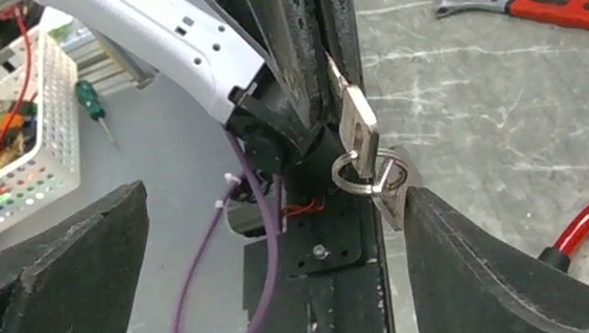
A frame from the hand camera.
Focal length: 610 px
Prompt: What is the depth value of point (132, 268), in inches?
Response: About 5.5 inches.

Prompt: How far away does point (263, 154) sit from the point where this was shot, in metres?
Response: About 0.489 metres.

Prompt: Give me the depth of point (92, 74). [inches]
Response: About 35.0 inches.

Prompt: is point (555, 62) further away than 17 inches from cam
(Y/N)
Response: Y.

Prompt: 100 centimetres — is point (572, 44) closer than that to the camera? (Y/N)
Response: Y.

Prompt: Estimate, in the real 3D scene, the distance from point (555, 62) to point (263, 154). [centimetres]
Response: About 28.1 centimetres.

